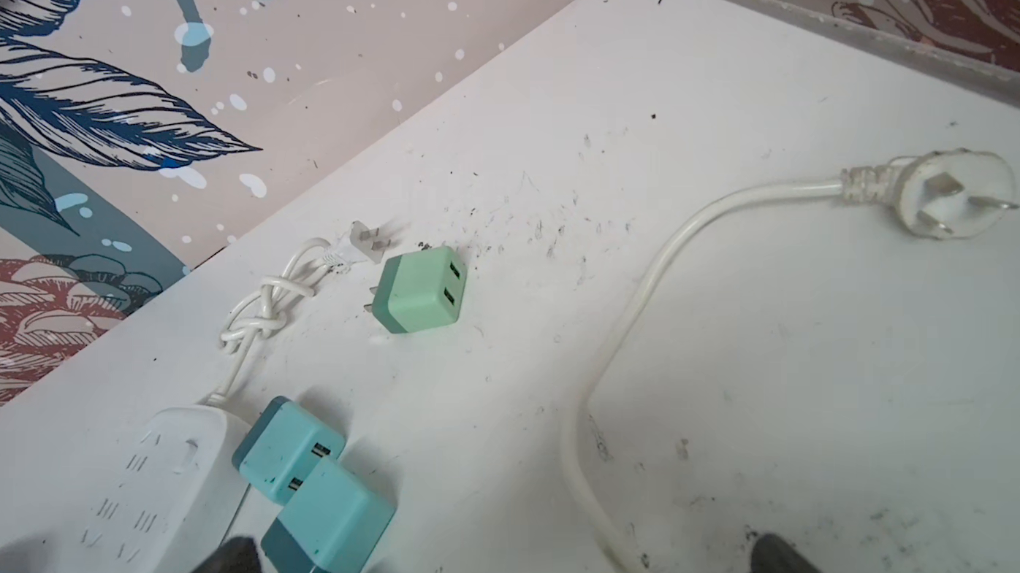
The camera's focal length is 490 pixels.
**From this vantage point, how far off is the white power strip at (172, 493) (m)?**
approx. 0.260 meters

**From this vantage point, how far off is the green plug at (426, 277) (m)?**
approx. 0.279 meters

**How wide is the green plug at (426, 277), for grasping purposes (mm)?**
approx. 53 millimeters

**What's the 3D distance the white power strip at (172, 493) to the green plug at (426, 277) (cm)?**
approx. 17.0 centimeters

